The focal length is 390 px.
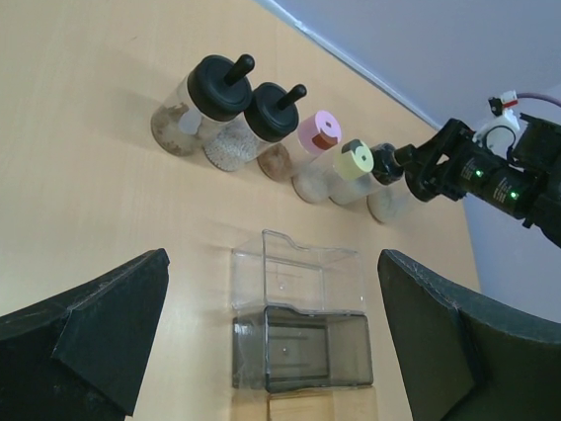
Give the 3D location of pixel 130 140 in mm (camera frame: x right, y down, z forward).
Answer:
(-160, -74, 416)

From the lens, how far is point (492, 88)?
34.85 inches

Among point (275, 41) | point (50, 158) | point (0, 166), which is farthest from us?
point (275, 41)

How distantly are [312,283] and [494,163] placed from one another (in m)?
0.277

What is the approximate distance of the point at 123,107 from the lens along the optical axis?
1.386ft

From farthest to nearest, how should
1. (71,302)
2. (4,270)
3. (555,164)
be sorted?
(555,164), (4,270), (71,302)

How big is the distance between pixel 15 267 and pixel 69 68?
0.679 feet

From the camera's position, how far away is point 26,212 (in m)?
0.332

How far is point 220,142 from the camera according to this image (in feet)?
1.485

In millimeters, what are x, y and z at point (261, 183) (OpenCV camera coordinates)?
(-26, -36, 519)

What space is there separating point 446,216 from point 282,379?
0.584 metres

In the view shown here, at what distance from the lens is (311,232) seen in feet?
1.815

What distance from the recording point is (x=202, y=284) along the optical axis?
421 millimetres

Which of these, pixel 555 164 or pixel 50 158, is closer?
pixel 50 158

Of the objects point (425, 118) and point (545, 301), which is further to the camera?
point (425, 118)

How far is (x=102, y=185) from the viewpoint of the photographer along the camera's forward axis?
382 mm

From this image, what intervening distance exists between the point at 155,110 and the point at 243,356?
29.0cm

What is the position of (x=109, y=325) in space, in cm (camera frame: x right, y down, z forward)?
(-4.6, 3.1, 10.4)

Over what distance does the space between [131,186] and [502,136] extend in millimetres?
458

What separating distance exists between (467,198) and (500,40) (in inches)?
14.42

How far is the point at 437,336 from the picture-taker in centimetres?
9.2

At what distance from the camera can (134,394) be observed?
0.392 ft

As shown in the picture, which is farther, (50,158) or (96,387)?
(50,158)
